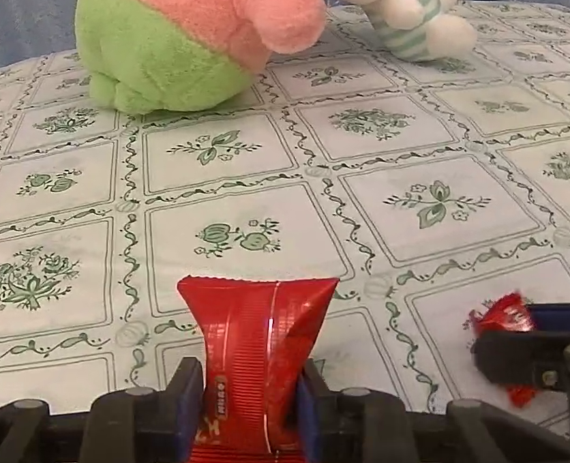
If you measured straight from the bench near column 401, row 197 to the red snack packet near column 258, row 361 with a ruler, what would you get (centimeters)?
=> 14.5 centimeters
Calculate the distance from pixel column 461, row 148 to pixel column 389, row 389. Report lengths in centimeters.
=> 17.0 centimeters
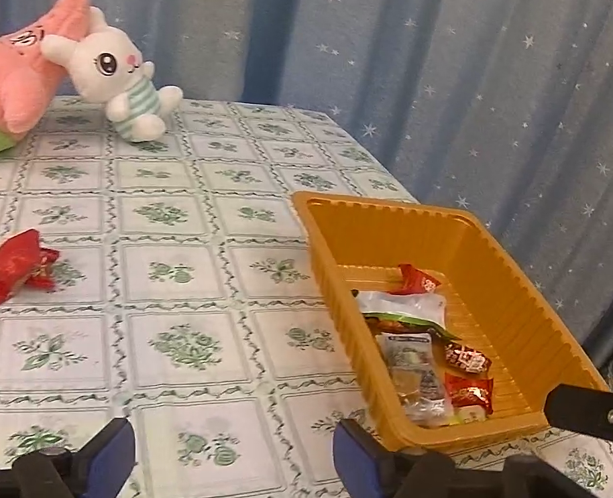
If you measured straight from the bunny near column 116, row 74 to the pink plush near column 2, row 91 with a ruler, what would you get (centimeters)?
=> 14.0 centimeters
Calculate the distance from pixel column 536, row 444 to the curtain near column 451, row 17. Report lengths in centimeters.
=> 77.4 centimeters
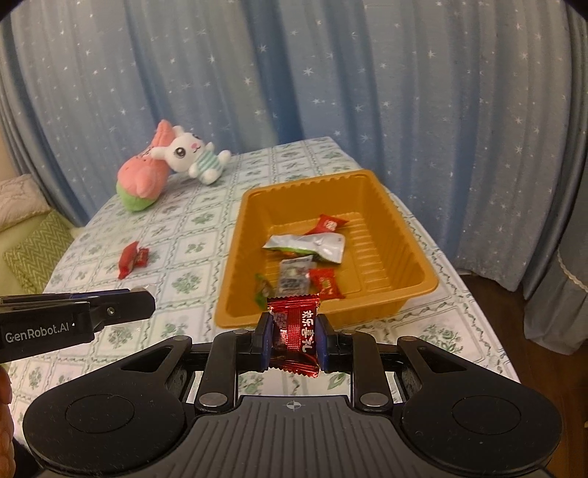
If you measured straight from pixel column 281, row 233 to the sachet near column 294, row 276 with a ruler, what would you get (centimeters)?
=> 13.1 centimeters
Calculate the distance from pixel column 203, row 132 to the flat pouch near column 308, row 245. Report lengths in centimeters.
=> 73.3 centimeters
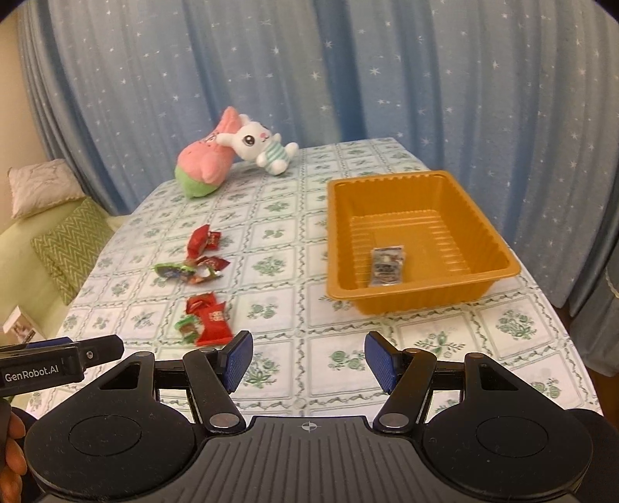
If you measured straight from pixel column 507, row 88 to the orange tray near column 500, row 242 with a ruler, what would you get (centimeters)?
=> 69.0 centimeters
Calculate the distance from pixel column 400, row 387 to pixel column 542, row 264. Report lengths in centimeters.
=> 140.5 centimeters
